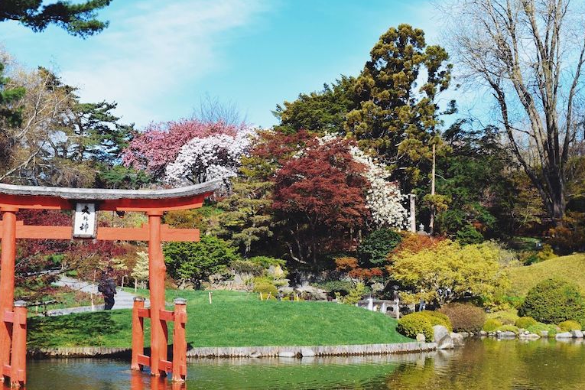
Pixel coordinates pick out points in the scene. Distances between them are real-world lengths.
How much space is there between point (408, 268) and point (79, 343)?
564 inches

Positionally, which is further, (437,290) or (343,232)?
(343,232)

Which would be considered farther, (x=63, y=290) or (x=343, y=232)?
(x=343, y=232)

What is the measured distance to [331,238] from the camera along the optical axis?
3851 centimetres

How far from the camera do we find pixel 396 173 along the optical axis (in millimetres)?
44407

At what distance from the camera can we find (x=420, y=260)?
97.7 feet

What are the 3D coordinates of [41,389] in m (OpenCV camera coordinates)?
(-4.90, 3.80, 14.82)

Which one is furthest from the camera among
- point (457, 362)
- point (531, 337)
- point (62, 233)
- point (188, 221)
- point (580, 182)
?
point (580, 182)

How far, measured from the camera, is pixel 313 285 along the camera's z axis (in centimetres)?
3467

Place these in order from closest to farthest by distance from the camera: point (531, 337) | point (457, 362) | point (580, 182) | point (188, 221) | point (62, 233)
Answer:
point (62, 233)
point (457, 362)
point (531, 337)
point (188, 221)
point (580, 182)

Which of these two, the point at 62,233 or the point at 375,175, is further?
the point at 375,175

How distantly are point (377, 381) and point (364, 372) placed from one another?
158 cm

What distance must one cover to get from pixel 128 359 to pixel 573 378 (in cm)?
1109

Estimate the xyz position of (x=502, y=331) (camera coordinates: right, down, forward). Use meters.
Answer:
(7.95, 5.18, 29.44)

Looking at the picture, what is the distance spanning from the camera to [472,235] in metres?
41.9

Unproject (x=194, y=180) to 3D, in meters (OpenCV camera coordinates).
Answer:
(-6.33, -0.91, 49.70)

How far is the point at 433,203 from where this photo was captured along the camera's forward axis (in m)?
42.7

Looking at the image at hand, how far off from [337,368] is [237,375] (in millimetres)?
3077

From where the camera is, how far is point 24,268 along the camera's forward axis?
20.3 metres

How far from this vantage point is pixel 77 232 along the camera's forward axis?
16.0 m

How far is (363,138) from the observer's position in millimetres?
43048

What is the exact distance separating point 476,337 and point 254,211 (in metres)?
13.4

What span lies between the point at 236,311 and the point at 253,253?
15277 millimetres
